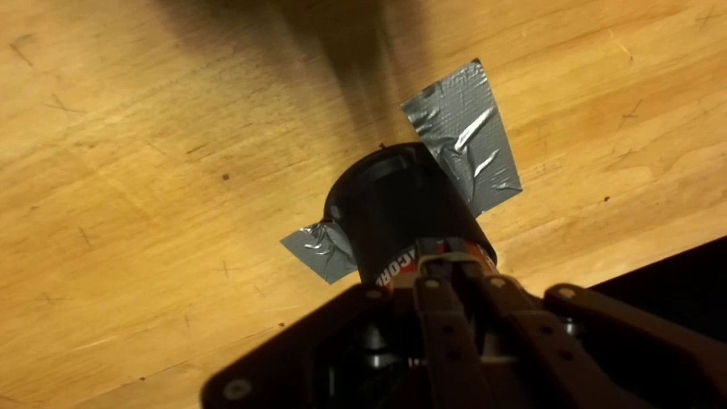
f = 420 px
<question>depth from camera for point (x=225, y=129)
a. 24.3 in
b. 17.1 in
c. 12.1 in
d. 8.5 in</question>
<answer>d</answer>
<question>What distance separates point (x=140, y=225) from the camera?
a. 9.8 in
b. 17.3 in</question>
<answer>a</answer>
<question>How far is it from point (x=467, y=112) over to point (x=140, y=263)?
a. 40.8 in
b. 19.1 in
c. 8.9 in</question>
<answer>c</answer>
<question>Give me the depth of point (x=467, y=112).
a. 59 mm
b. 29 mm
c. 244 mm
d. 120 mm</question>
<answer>c</answer>
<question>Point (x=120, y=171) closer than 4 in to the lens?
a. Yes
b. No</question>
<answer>b</answer>
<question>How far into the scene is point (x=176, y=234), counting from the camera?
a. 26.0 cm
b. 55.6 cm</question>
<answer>a</answer>
